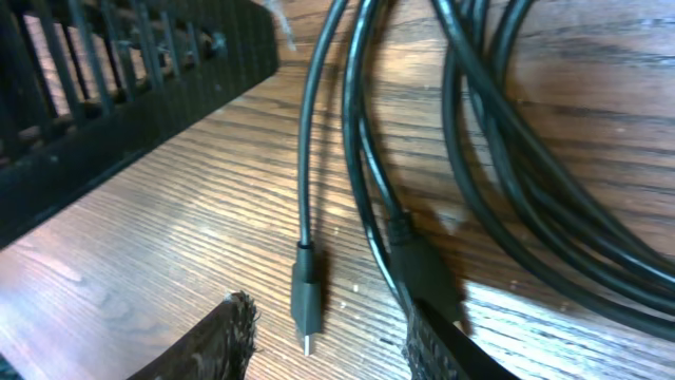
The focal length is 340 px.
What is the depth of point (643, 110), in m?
0.074
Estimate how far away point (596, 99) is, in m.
0.077
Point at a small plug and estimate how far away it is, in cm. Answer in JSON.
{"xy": [306, 284], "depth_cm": 12.7}
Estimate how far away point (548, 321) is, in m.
0.095
